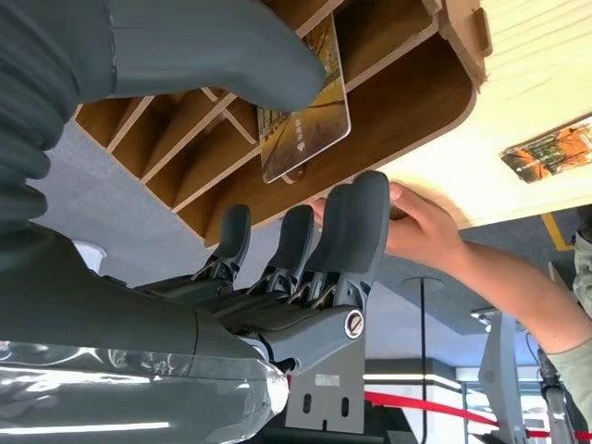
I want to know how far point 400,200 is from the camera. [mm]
402 mm.
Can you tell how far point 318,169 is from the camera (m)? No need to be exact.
0.19 m.
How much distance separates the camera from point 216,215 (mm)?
257 mm.
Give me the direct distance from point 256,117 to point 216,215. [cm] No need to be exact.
9 cm.
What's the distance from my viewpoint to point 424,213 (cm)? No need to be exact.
41 cm.
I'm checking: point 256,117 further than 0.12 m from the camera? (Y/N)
Y.
